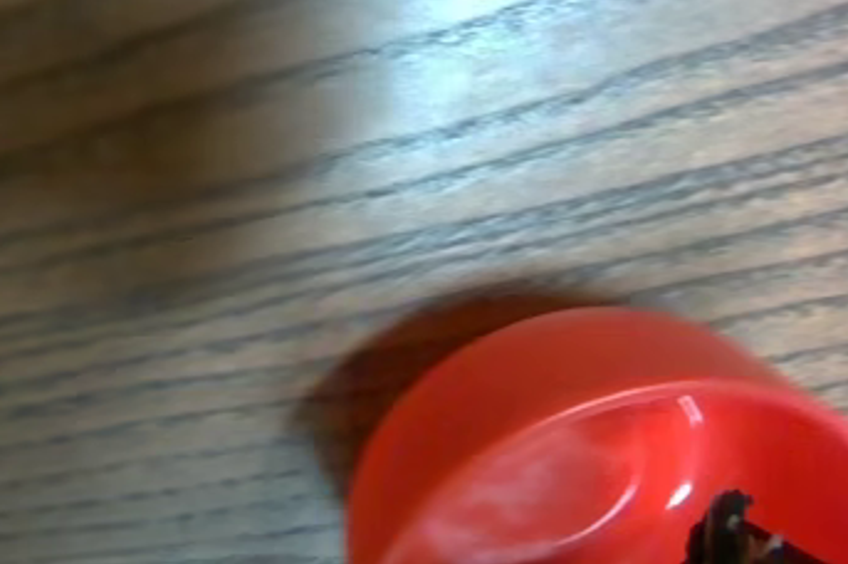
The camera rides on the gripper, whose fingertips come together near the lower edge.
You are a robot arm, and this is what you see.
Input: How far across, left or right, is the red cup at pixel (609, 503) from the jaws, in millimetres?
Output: 44 right
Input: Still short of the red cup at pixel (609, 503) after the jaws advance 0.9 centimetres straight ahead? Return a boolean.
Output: true
